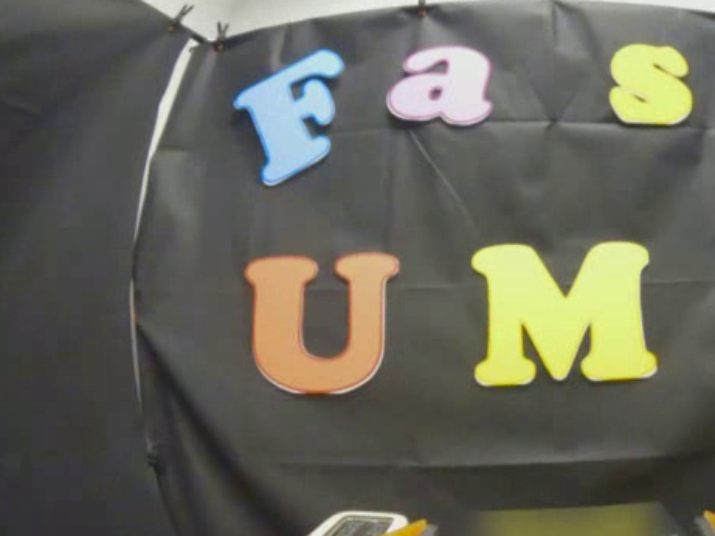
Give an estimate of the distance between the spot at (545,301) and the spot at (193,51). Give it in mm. 1280mm
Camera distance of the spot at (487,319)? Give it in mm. 910mm
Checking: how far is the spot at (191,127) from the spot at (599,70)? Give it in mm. 1000mm
